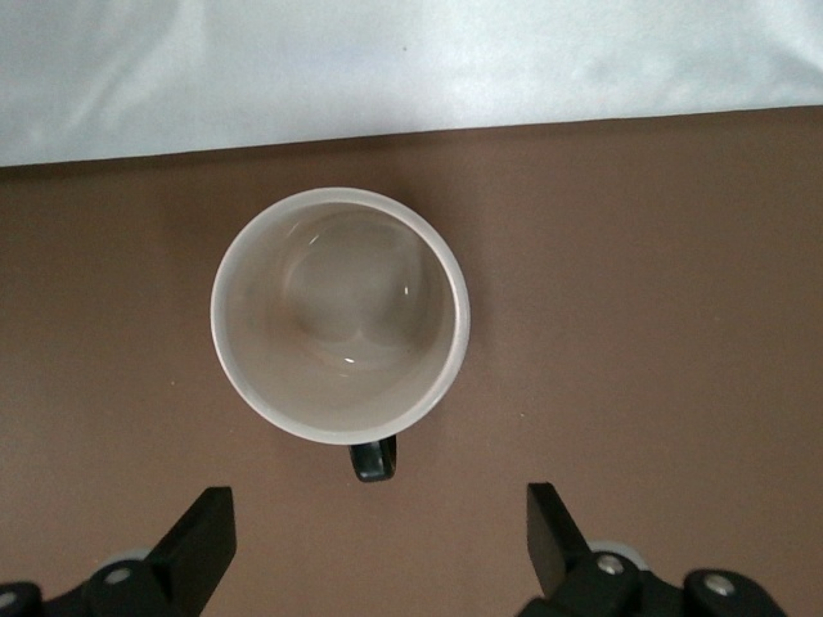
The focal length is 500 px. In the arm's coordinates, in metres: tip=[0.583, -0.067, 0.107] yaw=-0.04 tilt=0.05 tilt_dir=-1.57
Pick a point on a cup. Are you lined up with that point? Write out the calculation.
Cup: pixel (341, 296)
Going straight down, the gripper lands at: (392, 384)
Error right in the image ≈ -0.027 m
Error up in the image ≈ 0.050 m
Image right, in the arm's axes = (cos(yaw), sin(yaw)) = (cos(-0.04), sin(-0.04)) = (0.999, -0.040)
Image up, in the arm's axes = (-sin(yaw), cos(yaw)) = (0.040, 0.999)
Move = error right × image right + error up × image up = -0.027 × (0.999, -0.040) + 0.050 × (0.040, 0.999) = (-0.025, 0.051) m
Target = tip + move = (0.583, -0.067) + (-0.025, 0.051) = (0.558, -0.016) m
Length of the move = √((-0.025)² + 0.051²) = 0.057 m
Lined up (within 0.02 m)? 0.057 ≥ 0.02, so no
